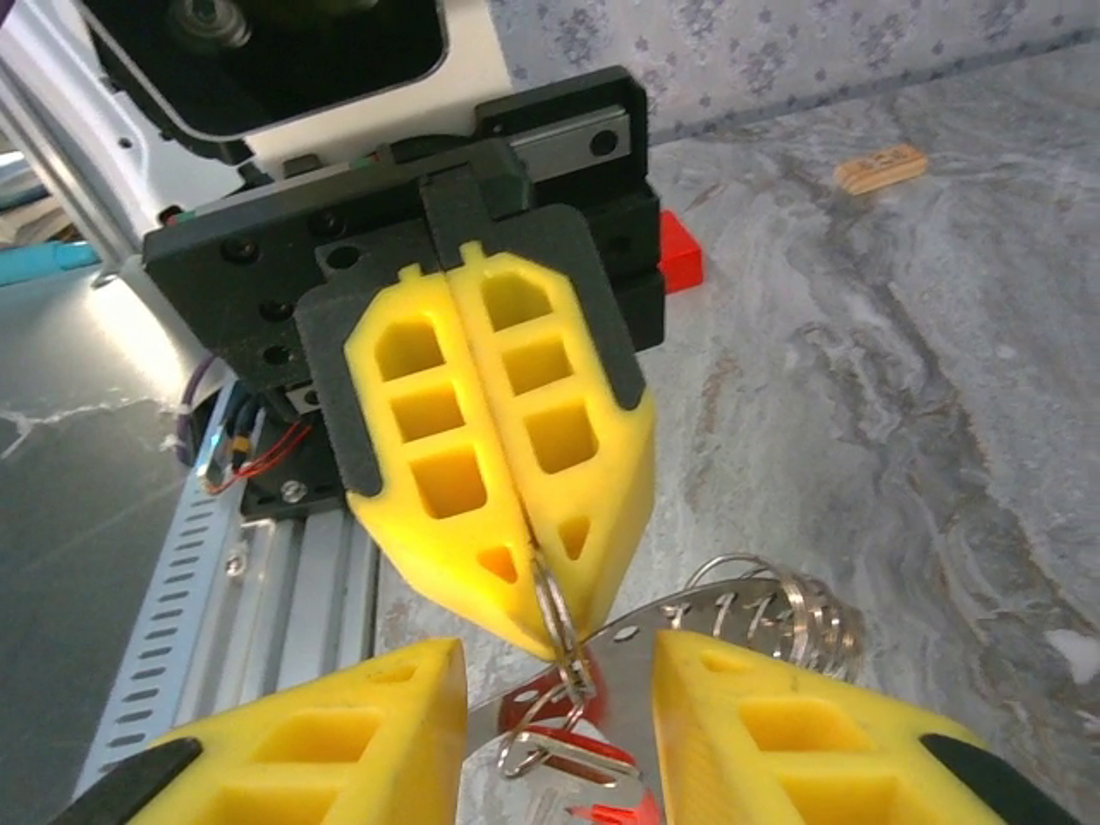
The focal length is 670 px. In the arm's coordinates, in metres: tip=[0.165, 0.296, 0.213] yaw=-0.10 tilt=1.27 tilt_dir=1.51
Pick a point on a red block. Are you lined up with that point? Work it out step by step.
Red block: pixel (681, 256)
Going straight down, the gripper lands at: (561, 672)
Error right in the image ≈ 0.067 m
Error up in the image ≈ 0.363 m
Image right, in the arm's axes = (cos(yaw), sin(yaw)) = (cos(-0.10), sin(-0.10)) = (0.995, -0.100)
Image up, in the arm's axes = (-sin(yaw), cos(yaw)) = (0.100, 0.995)
Move = error right × image right + error up × image up = 0.067 × (0.995, -0.100) + 0.363 × (0.100, 0.995) = (0.103, 0.354) m
New position = tip + move = (0.165, 0.296) + (0.103, 0.354) = (0.268, 0.650) m
Length of the move = √(0.103² + 0.354²) = 0.369 m
Lined up (within 0.02 m)? 0.369 ≥ 0.02, so no
